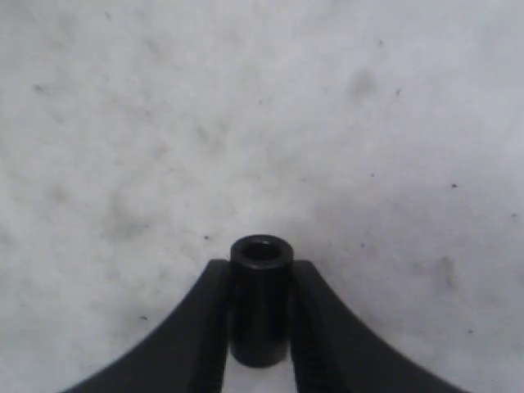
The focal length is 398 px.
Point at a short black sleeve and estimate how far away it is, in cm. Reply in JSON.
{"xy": [261, 290], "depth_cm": 10.5}
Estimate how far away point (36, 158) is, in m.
0.178
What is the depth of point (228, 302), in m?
0.106
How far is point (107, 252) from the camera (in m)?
0.182
